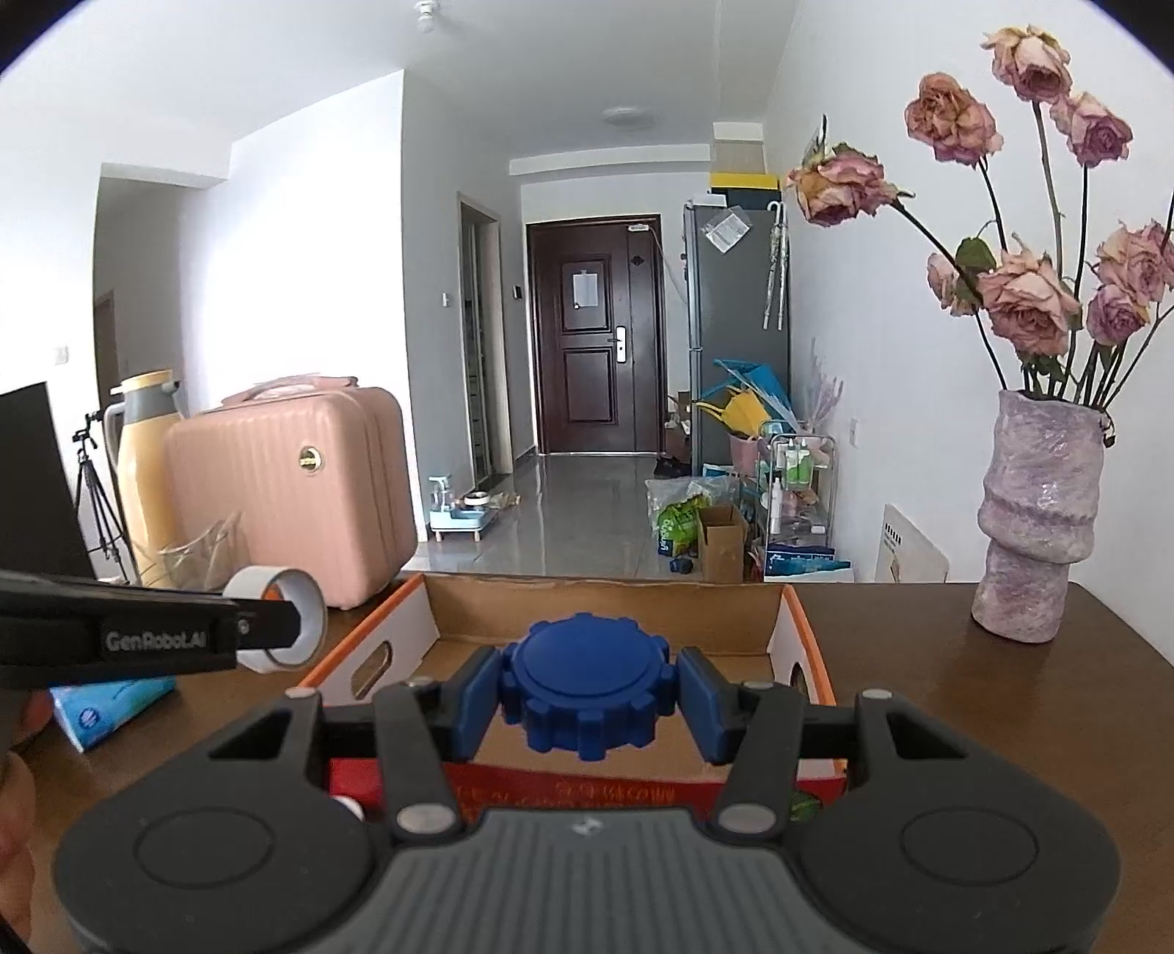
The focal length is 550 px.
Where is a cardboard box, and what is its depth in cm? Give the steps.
Pixel: (723, 528)
Edges: (698, 544), (745, 544)
Span in pixels = 745 − 698 = 47 px
True span ≈ 19.6 cm
Depth = focal length × true span / span in pixels = 550 × 19.6 / 47 = 229.4 cm
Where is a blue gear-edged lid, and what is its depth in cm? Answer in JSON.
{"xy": [588, 684], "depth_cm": 12.3}
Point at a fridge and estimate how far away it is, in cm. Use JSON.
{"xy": [727, 282], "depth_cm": 267.7}
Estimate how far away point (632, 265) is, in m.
4.294
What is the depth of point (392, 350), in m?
2.611
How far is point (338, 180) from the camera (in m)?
2.311
